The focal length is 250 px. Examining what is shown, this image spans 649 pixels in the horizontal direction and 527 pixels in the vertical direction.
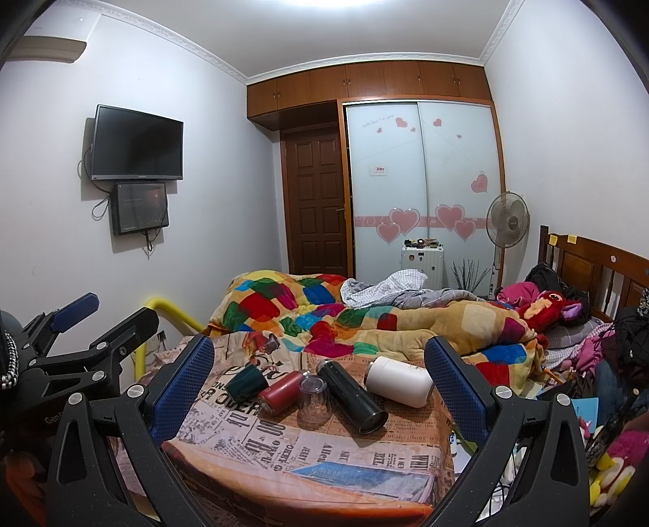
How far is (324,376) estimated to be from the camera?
50.6 centimetres

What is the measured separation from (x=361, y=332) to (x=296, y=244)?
2374mm

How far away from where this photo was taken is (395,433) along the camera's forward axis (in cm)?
37.9

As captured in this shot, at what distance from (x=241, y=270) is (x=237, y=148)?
4.055 ft

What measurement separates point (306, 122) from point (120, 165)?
2.26m

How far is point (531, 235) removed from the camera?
1.38 metres

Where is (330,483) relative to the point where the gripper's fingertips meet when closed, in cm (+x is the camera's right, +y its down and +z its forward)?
(2.1, 31.2, 16.4)

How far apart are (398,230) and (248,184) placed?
5.210 ft

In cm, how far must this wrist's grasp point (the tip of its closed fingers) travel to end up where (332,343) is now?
78.2

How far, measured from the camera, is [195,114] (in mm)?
1579

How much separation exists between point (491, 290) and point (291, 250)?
2.38 metres

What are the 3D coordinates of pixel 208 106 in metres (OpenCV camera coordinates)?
(-0.943, -1.411, 1.705)

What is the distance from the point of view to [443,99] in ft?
5.67

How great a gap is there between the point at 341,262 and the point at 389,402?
2.62 m

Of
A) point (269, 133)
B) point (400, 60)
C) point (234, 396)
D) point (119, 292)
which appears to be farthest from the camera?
point (269, 133)

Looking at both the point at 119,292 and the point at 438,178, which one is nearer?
the point at 119,292

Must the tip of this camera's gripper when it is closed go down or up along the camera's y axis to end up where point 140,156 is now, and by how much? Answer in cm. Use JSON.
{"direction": "up", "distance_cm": 70.4}

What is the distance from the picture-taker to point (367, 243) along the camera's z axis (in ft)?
7.67

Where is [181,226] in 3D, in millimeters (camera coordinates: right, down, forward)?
(-973, -304, 1603)

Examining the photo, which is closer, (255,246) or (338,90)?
(338,90)

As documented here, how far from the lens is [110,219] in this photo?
1.03m

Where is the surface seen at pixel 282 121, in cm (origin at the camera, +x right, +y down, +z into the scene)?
(-39.8, -170.5, 253.3)

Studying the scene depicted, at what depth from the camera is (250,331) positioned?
0.88 metres

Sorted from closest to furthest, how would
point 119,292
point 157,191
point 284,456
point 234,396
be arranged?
point 284,456 < point 234,396 < point 119,292 < point 157,191

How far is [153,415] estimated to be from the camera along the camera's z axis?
60mm

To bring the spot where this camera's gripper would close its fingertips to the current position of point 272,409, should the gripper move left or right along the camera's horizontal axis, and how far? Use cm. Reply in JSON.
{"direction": "left", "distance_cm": 8.7}

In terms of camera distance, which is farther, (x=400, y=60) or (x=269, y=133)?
(x=269, y=133)
